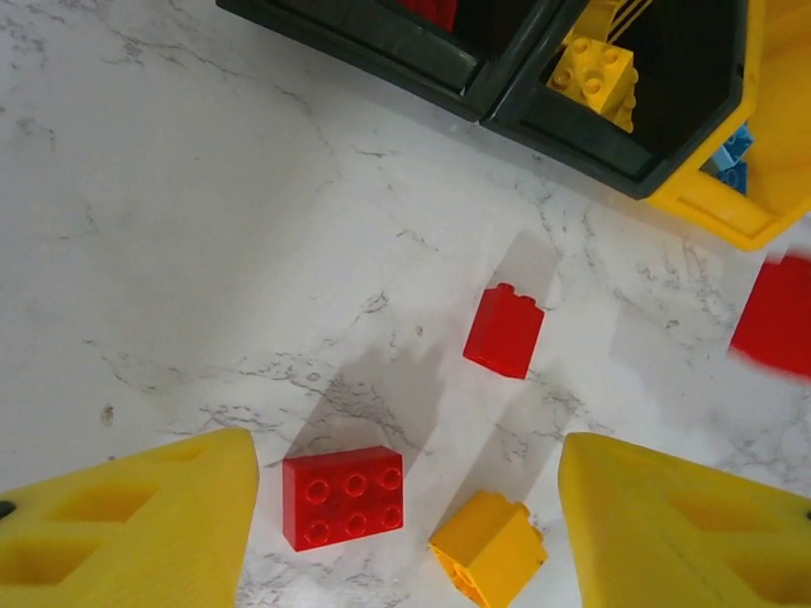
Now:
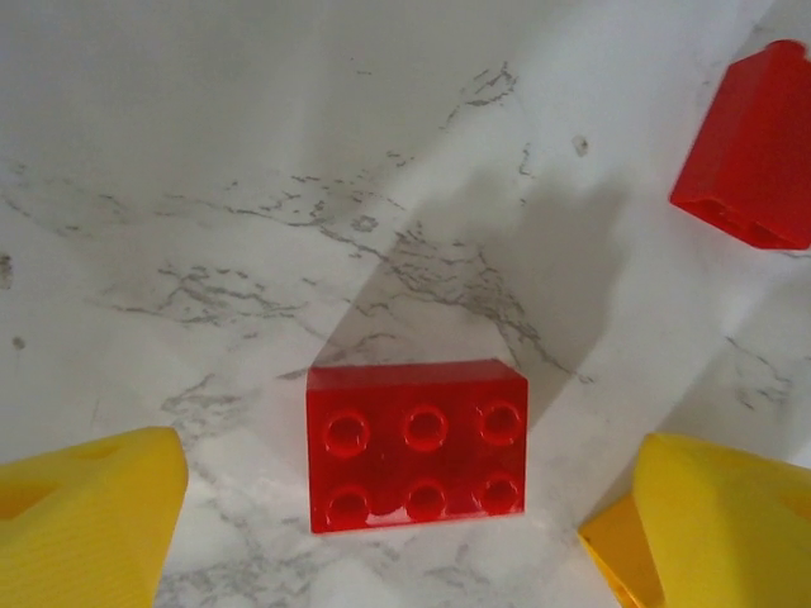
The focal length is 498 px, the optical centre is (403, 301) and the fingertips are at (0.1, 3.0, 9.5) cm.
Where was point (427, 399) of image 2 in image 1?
[356, 469]
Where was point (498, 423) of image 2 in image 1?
[390, 478]
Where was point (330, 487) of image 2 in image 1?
[308, 521]
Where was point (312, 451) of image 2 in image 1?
[298, 502]
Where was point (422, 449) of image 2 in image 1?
[354, 495]
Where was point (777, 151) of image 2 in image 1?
[507, 333]
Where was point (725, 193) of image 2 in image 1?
[488, 352]
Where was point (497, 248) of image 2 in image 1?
[380, 385]
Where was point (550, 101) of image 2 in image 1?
[404, 309]
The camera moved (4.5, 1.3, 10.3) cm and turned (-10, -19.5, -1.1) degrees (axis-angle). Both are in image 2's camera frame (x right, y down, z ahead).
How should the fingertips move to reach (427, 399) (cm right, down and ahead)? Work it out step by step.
Same point in image 1: (356, 469)
Lens distortion: small
With the camera's turn undone = (356, 469) rotated by (10, 19.5, 1.1) degrees = (525, 380)
Parallax in x = 525 - 427 = 98 px
Pixels from centre = 525 - 403 = 122 px
Depth = (focal length * move right - pixels from centre * move ahead) / parallax = (498 * 4.5 - 122 * 10.3) / 98 = (2241 - 1256.6) / 98 = 984.4 / 98 = 10.0 cm
Right of the camera = (x - centre x) * depth / focal length = (427 - 403) * 10.0 / 498 = 0.5 cm
Down from the camera = (y - centre y) * depth / focal length = (399 - 301) * 10.0 / 498 = 2.0 cm
Offset = (right, down, depth) - fingertips = (0.5, 2.0, 10.0) - (0.1, 3.0, 9.5) = (0.4, -1.0, 0.5) cm
Would closing now pinch that exact spot? maybe
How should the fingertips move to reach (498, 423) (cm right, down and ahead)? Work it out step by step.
Same point in image 1: (390, 478)
Lens distortion: small
With the camera's turn undone = (390, 478) rotated by (10, 19.5, 1.1) degrees = (559, 392)
Parallax in x = 559 - 498 = 61 px
Pixels from centre = 559 - 403 = 156 px
Depth = (focal length * move right - pixels from centre * move ahead) / parallax = (498 * 4.5 - 156 * 10.3) / 61 = (2241 - 1606.8) / 61 = 634.2 / 61 = 10.4 cm
Right of the camera = (x - centre x) * depth / focal length = (498 - 403) * 10.4 / 498 = 2.0 cm
Down from the camera = (y - centre y) * depth / focal length = (423 - 301) * 10.4 / 498 = 2.5 cm
Offset = (right, down, depth) - fingertips = (2.0, 2.5, 10.4) - (0.1, 3.0, 9.5) = (1.9, -0.5, 0.9) cm
Would closing now pinch that exact spot? maybe
